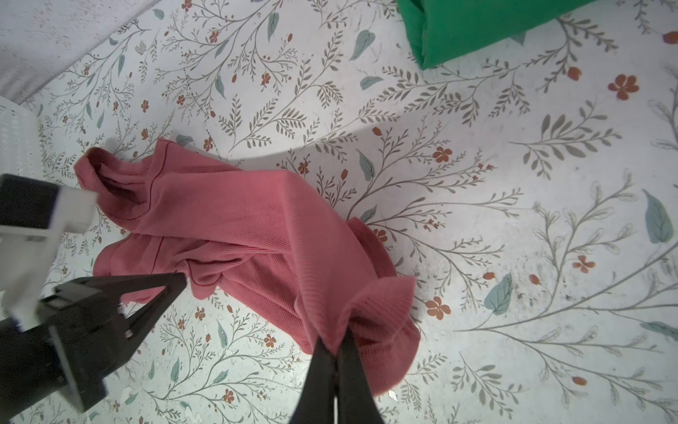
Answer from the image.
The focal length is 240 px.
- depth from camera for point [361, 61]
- 0.244 metres
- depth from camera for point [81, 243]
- 0.393 metres
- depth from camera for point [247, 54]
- 0.294 metres
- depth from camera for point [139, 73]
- 0.363 metres
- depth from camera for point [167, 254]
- 0.296 metres
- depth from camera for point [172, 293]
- 0.235 metres
